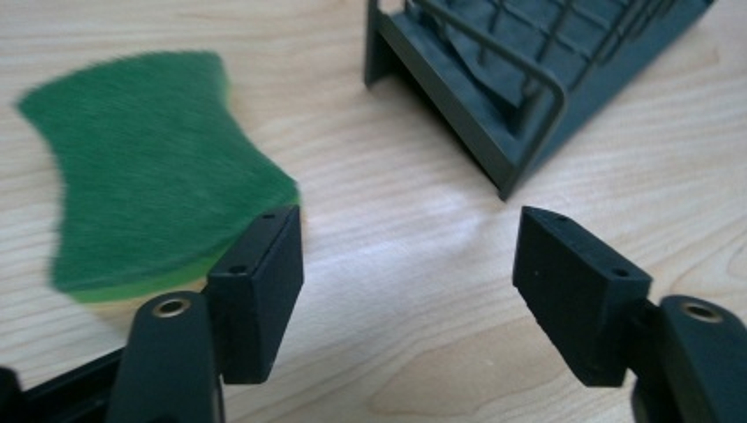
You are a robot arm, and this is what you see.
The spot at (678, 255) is 0.0 inches above the work surface.
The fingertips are 1.4 inches off the work surface.
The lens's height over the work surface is 5.3 inches.
